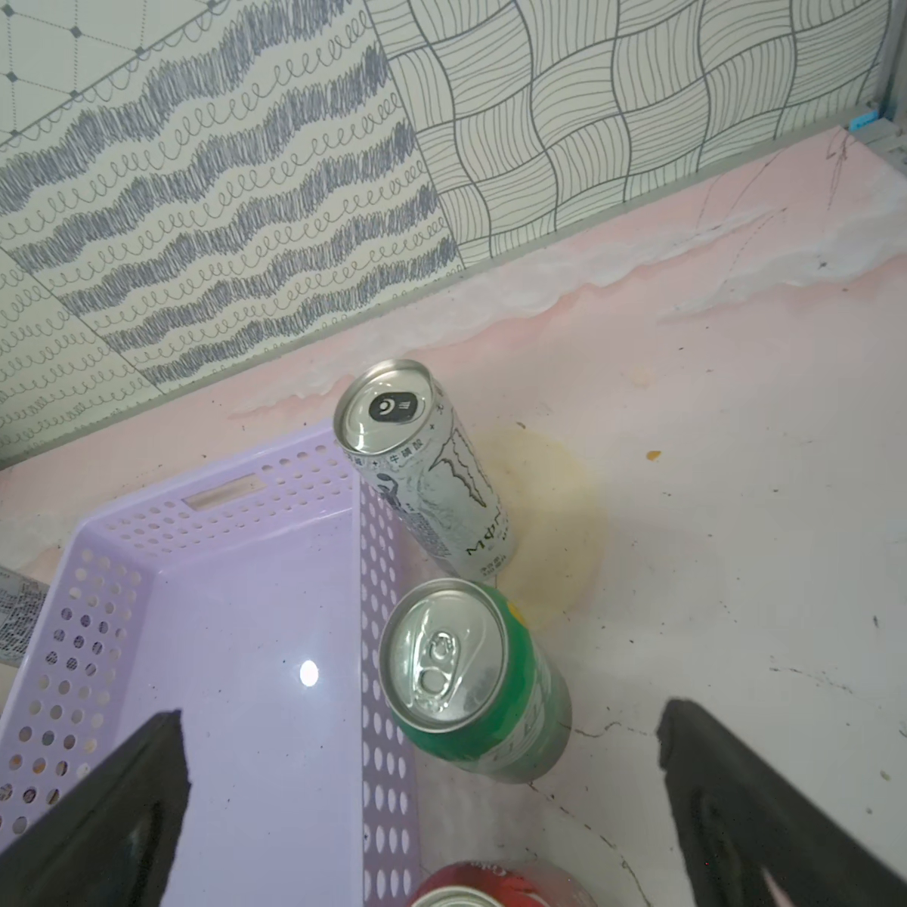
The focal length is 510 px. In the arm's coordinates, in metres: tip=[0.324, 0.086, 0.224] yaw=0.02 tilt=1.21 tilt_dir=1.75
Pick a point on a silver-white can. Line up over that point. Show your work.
Silver-white can: at (398, 429)
Going straight down, the gripper lands at: (591, 845)
Offset right in the image ≈ -0.036 m
Offset up in the image ≈ 0.132 m
Image right, in the arm's axes = (cos(yaw), sin(yaw)) = (cos(0.02), sin(0.02)) = (1.000, 0.020)
Image up, in the arm's axes = (-sin(yaw), cos(yaw)) = (-0.020, 1.000)
Move = offset right · image right + offset up · image up = -0.036 · (1.000, 0.020) + 0.132 · (-0.020, 1.000) = (-0.039, 0.131) m
Goal = tip + move = (0.324, 0.086) + (-0.039, 0.131) = (0.285, 0.217) m
Distance to move = √((-0.039)² + 0.131²) = 0.137 m
Lined up already (within 0.02 m)? 0.137 ≥ 0.02, so no
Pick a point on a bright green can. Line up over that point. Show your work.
Bright green can: at (479, 701)
Going straight down, the gripper lands at: (591, 845)
Offset right in the image ≈ -0.017 m
Offset up in the image ≈ 0.031 m
Image right, in the arm's axes = (cos(yaw), sin(yaw)) = (cos(0.02), sin(0.02)) = (1.000, 0.020)
Image up, in the arm's axes = (-sin(yaw), cos(yaw)) = (-0.020, 1.000)
Move = offset right · image right + offset up · image up = -0.017 · (1.000, 0.020) + 0.031 · (-0.020, 1.000) = (-0.018, 0.031) m
Goal = tip + move = (0.324, 0.086) + (-0.018, 0.031) = (0.306, 0.117) m
Distance to move = √((-0.018)² + 0.031²) = 0.036 m
Lined up already (within 0.02 m)? 0.036 ≥ 0.02, so no
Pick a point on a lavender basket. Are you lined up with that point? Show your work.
Lavender basket: at (227, 587)
Going straight down, the gripper lands at: (591, 845)
Offset right in the image ≈ -0.254 m
Offset up in the image ≈ 0.163 m
Image right, in the arm's axes = (cos(yaw), sin(yaw)) = (cos(0.02), sin(0.02)) = (1.000, 0.020)
Image up, in the arm's axes = (-sin(yaw), cos(yaw)) = (-0.020, 1.000)
Move = offset right · image right + offset up · image up = -0.254 · (1.000, 0.020) + 0.163 · (-0.020, 1.000) = (-0.257, 0.158) m
Goal = tip + move = (0.324, 0.086) + (-0.257, 0.158) = (0.067, 0.244) m
Distance to move = √((-0.257)² + 0.158²) = 0.302 m
Lined up (within 0.02 m)? 0.302 ≥ 0.02, so no
